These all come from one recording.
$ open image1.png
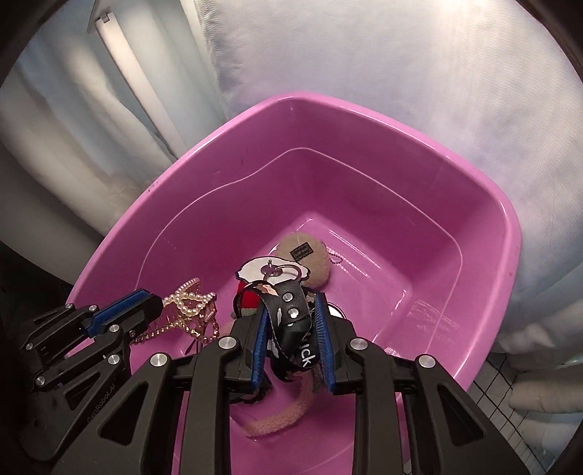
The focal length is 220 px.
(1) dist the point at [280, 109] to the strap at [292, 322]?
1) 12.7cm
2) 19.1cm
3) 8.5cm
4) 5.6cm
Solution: 2)
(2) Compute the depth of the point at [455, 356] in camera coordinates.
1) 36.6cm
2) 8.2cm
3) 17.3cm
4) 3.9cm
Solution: 2)
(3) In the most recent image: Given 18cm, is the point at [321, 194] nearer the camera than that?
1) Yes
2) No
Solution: 2)
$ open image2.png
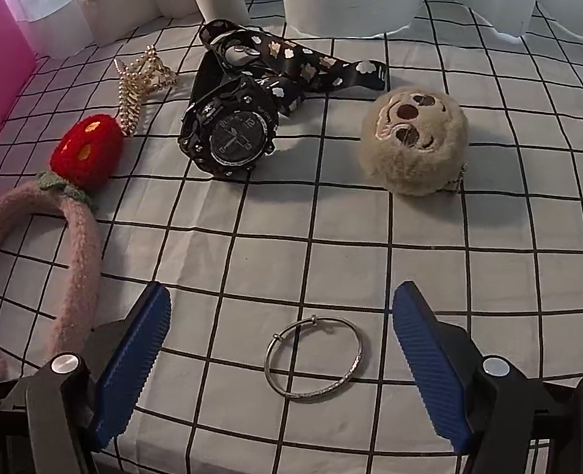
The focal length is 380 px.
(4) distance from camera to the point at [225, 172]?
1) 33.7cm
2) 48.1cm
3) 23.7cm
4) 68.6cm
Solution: 3)
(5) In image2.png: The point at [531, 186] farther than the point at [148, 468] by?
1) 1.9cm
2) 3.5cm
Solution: 2)
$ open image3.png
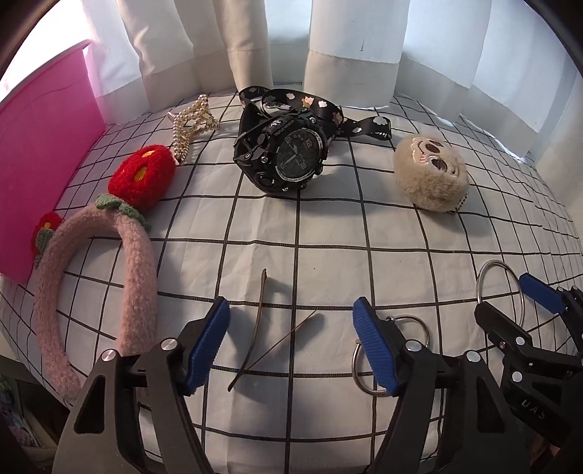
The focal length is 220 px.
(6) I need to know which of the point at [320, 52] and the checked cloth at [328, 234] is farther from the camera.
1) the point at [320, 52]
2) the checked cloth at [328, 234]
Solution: 1)
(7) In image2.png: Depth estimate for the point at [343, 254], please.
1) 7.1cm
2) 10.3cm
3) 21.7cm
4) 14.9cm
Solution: 3)
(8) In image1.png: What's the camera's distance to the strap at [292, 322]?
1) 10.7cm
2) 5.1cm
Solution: 1)
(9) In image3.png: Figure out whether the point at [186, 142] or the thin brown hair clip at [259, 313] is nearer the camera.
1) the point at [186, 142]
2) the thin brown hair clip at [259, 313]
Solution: 2)
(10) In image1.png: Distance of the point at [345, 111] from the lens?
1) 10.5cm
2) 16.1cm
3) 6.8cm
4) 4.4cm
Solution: 2)
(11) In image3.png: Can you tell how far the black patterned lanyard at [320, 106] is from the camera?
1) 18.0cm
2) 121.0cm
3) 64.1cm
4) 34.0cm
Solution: 1)
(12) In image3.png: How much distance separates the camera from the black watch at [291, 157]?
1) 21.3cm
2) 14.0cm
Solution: 2)
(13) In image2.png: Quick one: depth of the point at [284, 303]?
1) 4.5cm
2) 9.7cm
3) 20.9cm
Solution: 3)
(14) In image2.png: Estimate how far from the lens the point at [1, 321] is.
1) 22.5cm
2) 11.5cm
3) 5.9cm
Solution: 1)
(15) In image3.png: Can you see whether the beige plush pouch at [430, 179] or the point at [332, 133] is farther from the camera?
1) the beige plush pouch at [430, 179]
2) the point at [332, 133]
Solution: 2)
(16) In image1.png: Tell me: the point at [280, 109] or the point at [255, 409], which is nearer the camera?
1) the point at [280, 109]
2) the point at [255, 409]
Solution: 1)
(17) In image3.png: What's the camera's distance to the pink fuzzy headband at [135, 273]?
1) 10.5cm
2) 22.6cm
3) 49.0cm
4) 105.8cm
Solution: 1)
